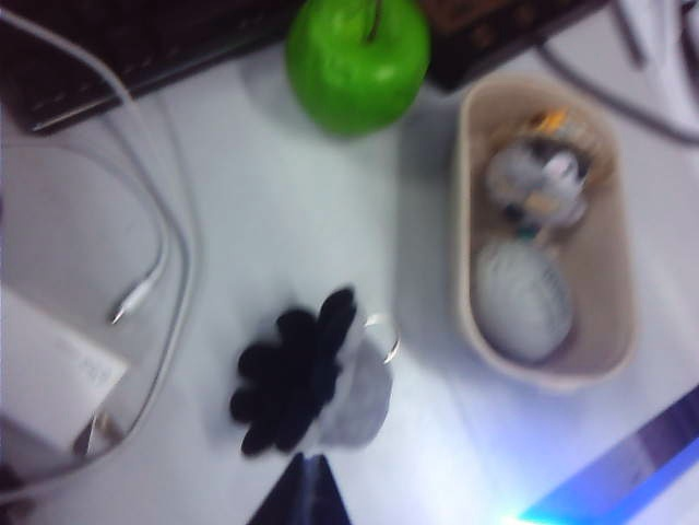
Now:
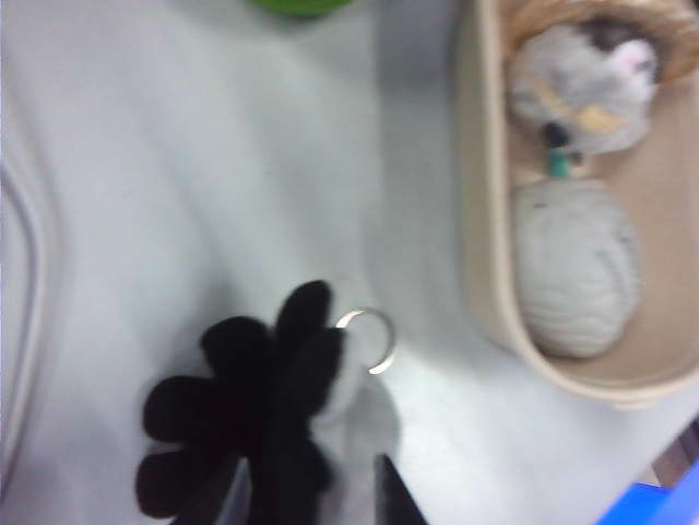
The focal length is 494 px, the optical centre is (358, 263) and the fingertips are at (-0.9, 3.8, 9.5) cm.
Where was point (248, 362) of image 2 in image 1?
[304, 333]
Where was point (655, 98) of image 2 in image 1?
[583, 192]
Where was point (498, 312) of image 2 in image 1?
[459, 316]
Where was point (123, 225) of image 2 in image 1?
[237, 252]
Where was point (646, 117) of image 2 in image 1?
[578, 204]
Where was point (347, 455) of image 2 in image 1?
[357, 378]
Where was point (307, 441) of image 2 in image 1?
[331, 365]
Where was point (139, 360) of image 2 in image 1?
[238, 333]
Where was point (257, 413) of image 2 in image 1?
[306, 365]
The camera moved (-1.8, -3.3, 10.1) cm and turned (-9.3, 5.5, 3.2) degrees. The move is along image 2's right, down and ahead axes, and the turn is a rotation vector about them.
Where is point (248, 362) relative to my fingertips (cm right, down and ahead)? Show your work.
Same point in image 1: (304, 333)
Lens distortion: small
Corrected for the turn = (304, 333) rotated by (9.3, -5.5, -3.2) degrees = (258, 257)
Shift in y = 257 − 362 = -105 px
Pixels from centre = 257 − 263 = -6 px
Depth = (focal length × move down − pixels from centre × move ahead) / shift = (494 × (-3.3) − (-6) × 10.1) / (-105) = (-1630.2 − (-60.6)) / (-105) = -1569.6 / (-105) = 14.9 cm
Right of the camera = (x − centre x) × depth / focal length = (248 − 358) × 14.9 / 494 = -3.3 cm
Down from the camera = (y − centre y) × depth / focal length = (362 − 263) × 14.9 / 494 = 3.0 cm
Offset = (right, down, depth) − fingertips = (-3.3, 3.0, 14.9) − (-0.9, 3.8, 9.5) = (-2.4, -0.8, 5.4) cm
Between the fingers? no
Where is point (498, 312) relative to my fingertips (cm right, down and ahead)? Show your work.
Same point in image 1: (459, 316)
Lens distortion: small
Corrected for the turn = (459, 316) rotated by (9.3, -5.5, -3.2) degrees = (411, 231)
Shift in x = 411 − 498 = -87 px
Pixels from centre = 411 − 358 = 53 px
Depth = (focal length × move right − pixels from centre × move ahead) / shift = (494 × (-1.8) − 53 × 10.1) / (-87) = (-889.2 − 535.3) / (-87) = -1424.5 / (-87) = 16.4 cm
Right of the camera = (x − centre x) × depth / focal length = (498 − 358) × 16.4 / 494 = 4.6 cm
Down from the camera = (y − centre y) × depth / focal length = (312 − 263) × 16.4 / 494 = 1.6 cm
Offset = (right, down, depth) − fingertips = (4.6, 1.6, 16.4) − (-0.9, 3.8, 9.5) = (5.5, -2.2, 6.9) cm
Between the fingers? no
